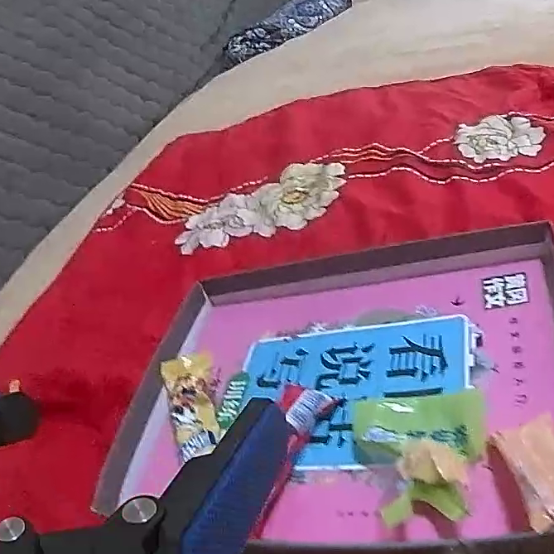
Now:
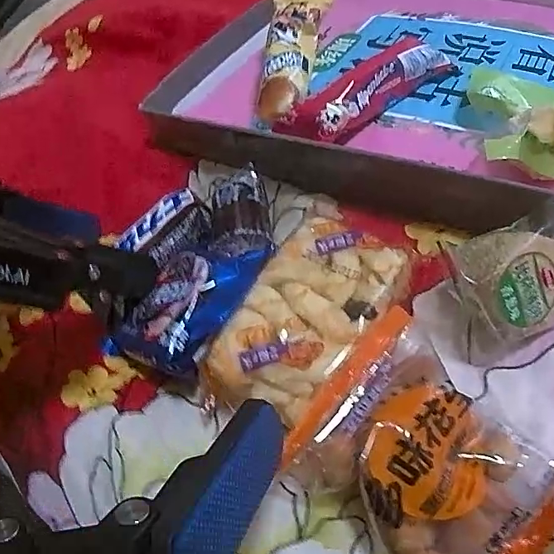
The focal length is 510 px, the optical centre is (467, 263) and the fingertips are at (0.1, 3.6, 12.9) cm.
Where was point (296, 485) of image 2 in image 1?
out of view
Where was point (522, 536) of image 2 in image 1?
out of view
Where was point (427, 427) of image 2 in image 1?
out of view
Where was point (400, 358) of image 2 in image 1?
out of view
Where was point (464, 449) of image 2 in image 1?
out of view
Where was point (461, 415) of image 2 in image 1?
out of view
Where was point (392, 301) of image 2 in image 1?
out of view
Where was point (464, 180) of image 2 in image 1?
[376, 550]
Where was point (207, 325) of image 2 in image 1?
out of view
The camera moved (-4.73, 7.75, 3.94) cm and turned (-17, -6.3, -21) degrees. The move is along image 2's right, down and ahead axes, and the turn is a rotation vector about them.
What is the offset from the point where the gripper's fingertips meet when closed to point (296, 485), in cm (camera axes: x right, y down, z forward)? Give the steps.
Same point in image 1: out of view, so can't triangulate
Depth ~ 14.8 cm
Right of the camera ~ -5.6 cm
Down from the camera ~ 7.2 cm
From the fingertips = (right, down, depth) - fingertips = (-5.6, 7.2, 14.8) - (0.1, 3.6, 12.9) = (-5.7, 3.6, 1.9) cm
Is that point where the fingertips would close? no
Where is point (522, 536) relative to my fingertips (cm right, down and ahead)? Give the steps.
Same point in image 1: out of view, so can't triangulate
Depth ~ 13.3 cm
Right of the camera ~ 1.6 cm
Down from the camera ~ 8.0 cm
From the fingertips = (right, down, depth) - fingertips = (1.6, 8.0, 13.3) - (0.1, 3.6, 12.9) = (1.5, 4.4, 0.4) cm
Is that point where the fingertips would close? no
